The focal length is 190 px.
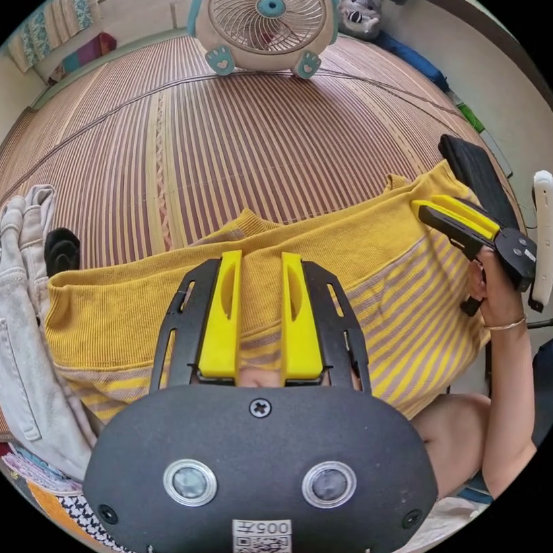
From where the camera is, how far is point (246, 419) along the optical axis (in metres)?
0.046

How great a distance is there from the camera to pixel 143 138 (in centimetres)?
18.3

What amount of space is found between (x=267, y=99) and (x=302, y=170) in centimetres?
16.7

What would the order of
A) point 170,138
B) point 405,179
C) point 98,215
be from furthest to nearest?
point 405,179
point 170,138
point 98,215

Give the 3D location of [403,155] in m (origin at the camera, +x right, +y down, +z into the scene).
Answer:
(0.226, -0.205, 0.247)

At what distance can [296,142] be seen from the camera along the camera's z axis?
215mm

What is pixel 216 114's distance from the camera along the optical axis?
8.14 inches

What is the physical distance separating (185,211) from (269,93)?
267mm

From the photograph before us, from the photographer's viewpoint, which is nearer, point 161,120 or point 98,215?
point 98,215

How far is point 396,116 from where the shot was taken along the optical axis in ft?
0.891

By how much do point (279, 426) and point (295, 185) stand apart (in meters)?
0.217

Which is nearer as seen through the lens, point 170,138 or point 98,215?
point 98,215

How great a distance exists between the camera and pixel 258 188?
19.6 cm

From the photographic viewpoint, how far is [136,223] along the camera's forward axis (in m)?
0.167

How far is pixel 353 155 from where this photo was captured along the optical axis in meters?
0.227

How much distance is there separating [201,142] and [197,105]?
0.100m

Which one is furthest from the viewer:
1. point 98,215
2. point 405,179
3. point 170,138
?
point 405,179

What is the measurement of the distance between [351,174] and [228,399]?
26.7cm

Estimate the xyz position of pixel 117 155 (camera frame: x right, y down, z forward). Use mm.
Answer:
(-226, -171, 175)

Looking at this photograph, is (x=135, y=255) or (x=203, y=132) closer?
(x=135, y=255)

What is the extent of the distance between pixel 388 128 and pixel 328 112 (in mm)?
128

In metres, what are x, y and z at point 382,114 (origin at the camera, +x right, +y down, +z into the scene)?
(0.228, -0.327, 0.266)

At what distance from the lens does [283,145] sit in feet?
0.690
